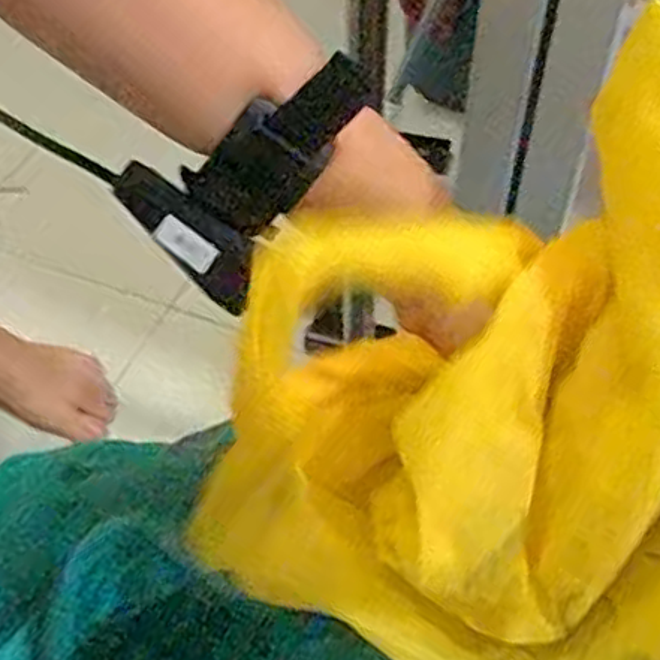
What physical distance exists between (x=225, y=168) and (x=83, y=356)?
26.01 inches

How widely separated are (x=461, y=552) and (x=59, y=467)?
29.9 centimetres

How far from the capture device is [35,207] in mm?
1021

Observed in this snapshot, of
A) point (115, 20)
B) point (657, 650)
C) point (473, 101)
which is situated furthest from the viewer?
point (473, 101)

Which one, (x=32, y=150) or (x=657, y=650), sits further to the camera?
(x=32, y=150)

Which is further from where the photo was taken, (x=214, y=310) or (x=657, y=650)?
(x=214, y=310)

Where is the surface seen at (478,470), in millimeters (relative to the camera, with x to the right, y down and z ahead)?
(46, 43, 268)

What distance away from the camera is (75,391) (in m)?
0.91

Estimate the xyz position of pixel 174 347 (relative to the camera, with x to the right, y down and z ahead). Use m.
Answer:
(-0.170, 0.016, 1.003)

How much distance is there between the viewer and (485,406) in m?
0.27

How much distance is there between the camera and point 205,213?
0.33 m

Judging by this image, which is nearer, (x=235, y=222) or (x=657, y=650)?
(x=657, y=650)

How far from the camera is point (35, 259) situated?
1.02 meters

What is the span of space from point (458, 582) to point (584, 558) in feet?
0.13

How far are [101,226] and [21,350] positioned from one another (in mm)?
180

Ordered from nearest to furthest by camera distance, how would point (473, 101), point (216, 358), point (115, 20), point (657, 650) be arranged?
point (657, 650) < point (115, 20) < point (473, 101) < point (216, 358)

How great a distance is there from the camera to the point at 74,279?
1.02m

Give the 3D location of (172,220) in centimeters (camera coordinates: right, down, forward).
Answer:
(-6.0, -4.3, 33.8)

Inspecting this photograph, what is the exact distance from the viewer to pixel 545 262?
27.4 cm

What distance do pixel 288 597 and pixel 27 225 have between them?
78.2 centimetres

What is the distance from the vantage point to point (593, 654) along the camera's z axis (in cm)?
28.2

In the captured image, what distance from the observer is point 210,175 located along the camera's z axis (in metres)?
0.32
